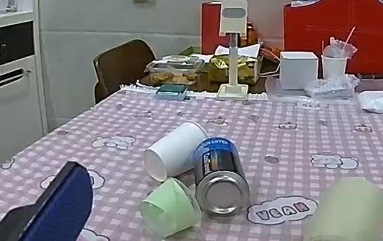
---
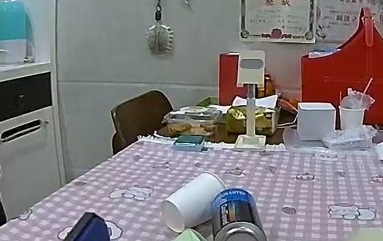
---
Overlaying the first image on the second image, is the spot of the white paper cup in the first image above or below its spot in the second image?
above

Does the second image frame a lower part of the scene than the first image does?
no

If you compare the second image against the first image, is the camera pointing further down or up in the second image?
up

